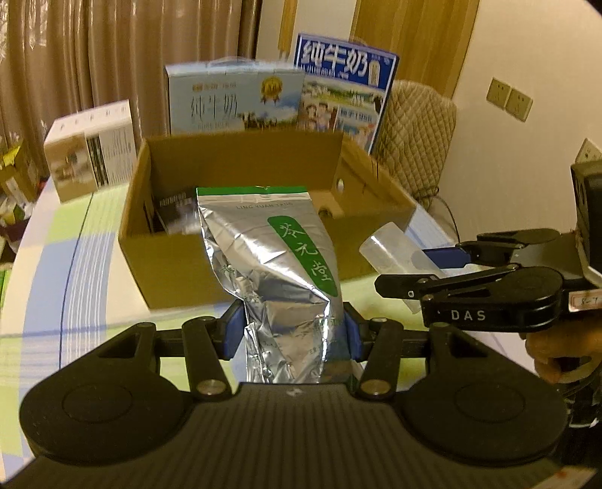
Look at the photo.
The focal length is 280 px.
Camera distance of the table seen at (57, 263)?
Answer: It's about 31.8 centimetres away.
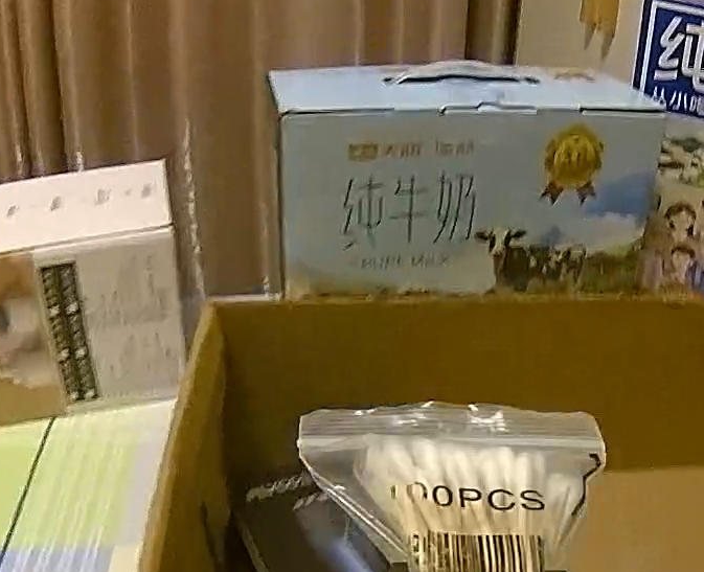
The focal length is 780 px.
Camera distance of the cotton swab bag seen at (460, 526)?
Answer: It's about 14.5 centimetres away.
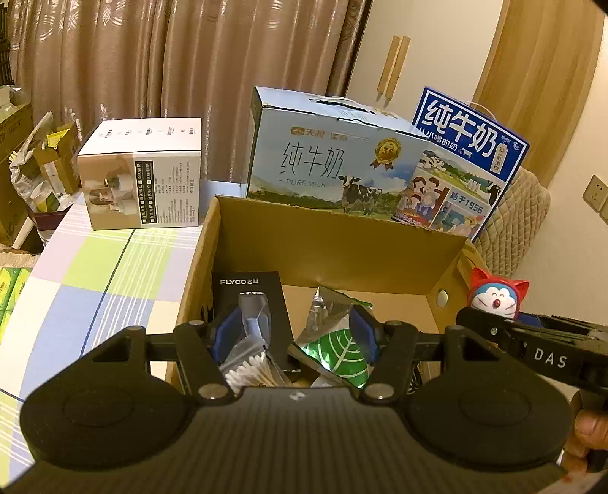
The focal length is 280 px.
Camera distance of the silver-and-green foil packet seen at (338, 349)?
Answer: It's about 23.2 centimetres away.
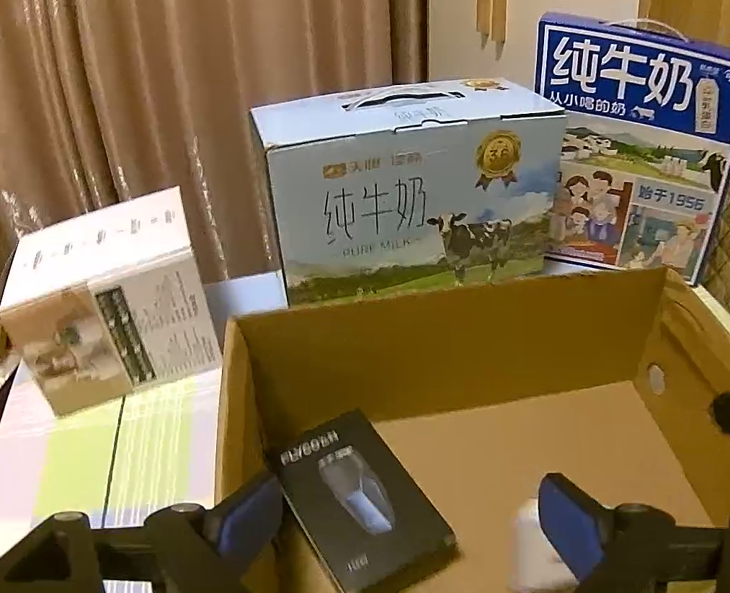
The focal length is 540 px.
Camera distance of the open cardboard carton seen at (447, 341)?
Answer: It's about 38.3 centimetres away.
